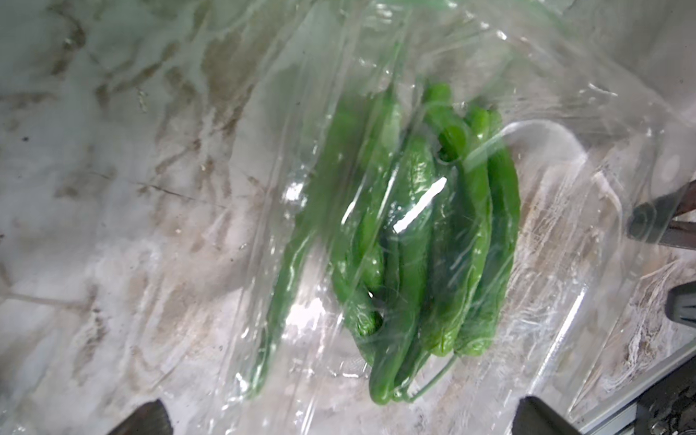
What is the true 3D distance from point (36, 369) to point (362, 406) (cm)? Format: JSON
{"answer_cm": 14.8}

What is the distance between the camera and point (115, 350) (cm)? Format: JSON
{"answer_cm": 13.8}

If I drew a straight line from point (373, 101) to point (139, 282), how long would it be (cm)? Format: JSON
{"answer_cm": 11.4}

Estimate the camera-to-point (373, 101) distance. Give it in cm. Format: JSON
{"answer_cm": 14.5}

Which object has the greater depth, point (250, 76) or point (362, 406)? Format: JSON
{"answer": "point (362, 406)"}

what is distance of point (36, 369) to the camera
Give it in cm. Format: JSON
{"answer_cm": 13.0}

